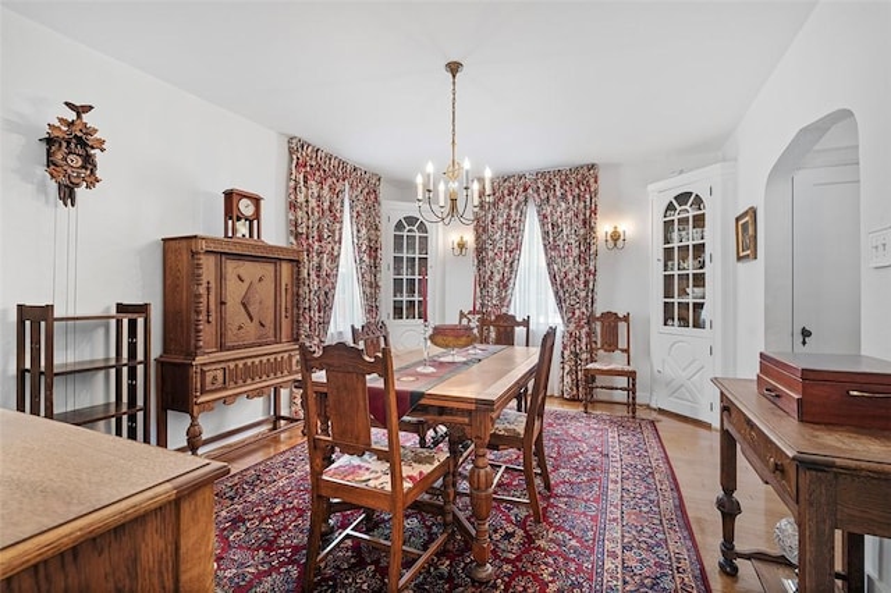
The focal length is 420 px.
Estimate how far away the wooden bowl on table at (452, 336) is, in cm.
247.6
